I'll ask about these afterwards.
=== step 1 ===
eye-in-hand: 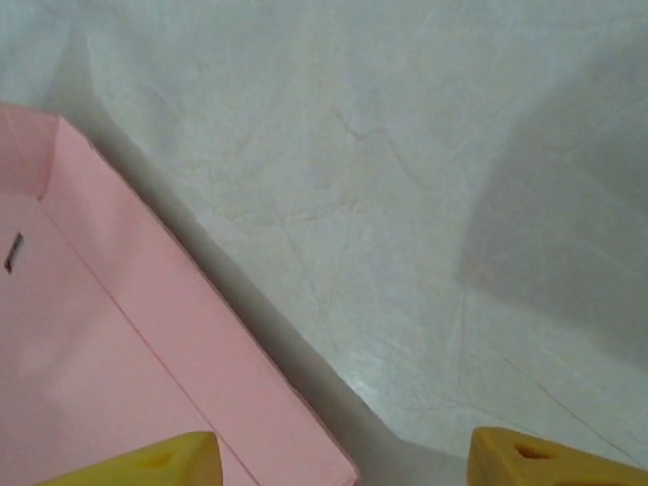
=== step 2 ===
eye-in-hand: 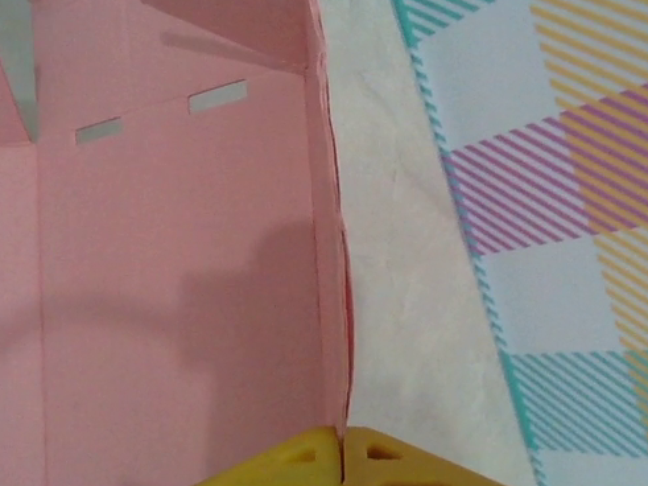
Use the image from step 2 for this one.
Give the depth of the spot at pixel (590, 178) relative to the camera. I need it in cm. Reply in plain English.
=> The camera is separated from the spot at pixel (590, 178) by 34.5 cm.
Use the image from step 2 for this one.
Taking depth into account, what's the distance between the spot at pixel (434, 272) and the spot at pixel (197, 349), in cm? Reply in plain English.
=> The spot at pixel (434, 272) and the spot at pixel (197, 349) are 23.4 cm apart.
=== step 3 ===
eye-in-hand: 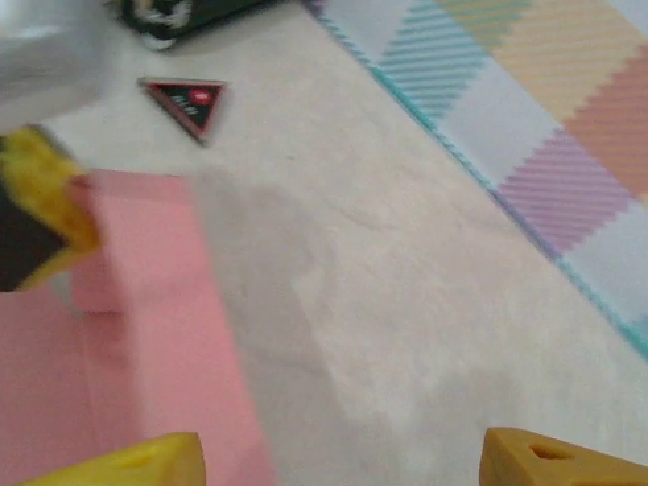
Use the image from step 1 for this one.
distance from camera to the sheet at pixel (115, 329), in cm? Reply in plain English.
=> In camera coordinates, the sheet at pixel (115, 329) has a depth of 17.9 cm.
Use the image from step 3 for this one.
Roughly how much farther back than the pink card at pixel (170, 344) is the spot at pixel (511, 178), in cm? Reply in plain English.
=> Taking the pink card at pixel (170, 344) as the reference, the spot at pixel (511, 178) is farther away by 30.6 cm.
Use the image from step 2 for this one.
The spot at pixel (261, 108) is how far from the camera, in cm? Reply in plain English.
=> The spot at pixel (261, 108) lies at roughly 14.3 cm from the camera.
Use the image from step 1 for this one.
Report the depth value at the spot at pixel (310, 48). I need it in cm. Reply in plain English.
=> The z-distance from the camera to the spot at pixel (310, 48) is 13.6 cm.
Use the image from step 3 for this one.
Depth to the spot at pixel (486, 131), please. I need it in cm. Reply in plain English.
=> From the look of it, the spot at pixel (486, 131) is 48.3 cm from the camera.
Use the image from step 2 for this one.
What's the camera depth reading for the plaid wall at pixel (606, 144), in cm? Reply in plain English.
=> Along the camera's viewing axis, the plaid wall at pixel (606, 144) is 33.3 cm out.
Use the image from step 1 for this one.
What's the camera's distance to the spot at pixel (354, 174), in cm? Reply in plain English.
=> In camera coordinates, the spot at pixel (354, 174) has a depth of 13.4 cm.
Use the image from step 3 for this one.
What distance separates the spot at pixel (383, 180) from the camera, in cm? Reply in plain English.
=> The spot at pixel (383, 180) has a depth from the camera of 43.6 cm.
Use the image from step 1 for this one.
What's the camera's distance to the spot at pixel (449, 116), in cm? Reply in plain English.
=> The estimated depth of the spot at pixel (449, 116) from the camera is 12.1 cm.
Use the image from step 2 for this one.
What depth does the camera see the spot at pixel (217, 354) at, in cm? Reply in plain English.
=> Seen from the camera, the spot at pixel (217, 354) lies at a depth of 15.2 cm.
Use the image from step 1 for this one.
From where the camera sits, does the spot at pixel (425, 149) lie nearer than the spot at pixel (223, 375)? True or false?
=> True
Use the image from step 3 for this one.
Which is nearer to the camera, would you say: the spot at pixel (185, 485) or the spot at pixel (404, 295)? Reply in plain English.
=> Depth-wise, of the spot at pixel (185, 485) and the spot at pixel (404, 295), the nearer is the spot at pixel (185, 485).
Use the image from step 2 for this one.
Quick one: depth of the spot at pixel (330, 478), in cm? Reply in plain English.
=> From the lens, the spot at pixel (330, 478) is about 7.0 cm away.
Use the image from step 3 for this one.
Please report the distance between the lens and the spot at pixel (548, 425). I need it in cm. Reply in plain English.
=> The spot at pixel (548, 425) has a depth from the camera of 36.3 cm.
